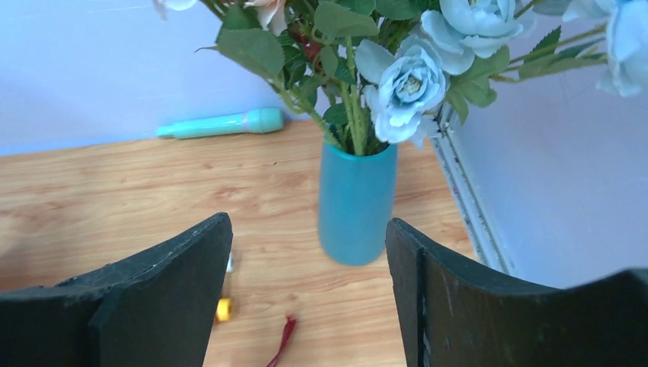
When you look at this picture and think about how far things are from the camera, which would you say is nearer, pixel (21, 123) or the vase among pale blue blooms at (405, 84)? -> vase among pale blue blooms at (405, 84)
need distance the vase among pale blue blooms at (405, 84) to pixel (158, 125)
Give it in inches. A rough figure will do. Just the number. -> 22
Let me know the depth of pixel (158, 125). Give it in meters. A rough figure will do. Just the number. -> 0.62
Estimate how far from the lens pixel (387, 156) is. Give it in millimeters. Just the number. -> 303
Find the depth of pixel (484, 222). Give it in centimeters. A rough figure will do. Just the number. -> 51
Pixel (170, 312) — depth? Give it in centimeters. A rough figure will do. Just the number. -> 9
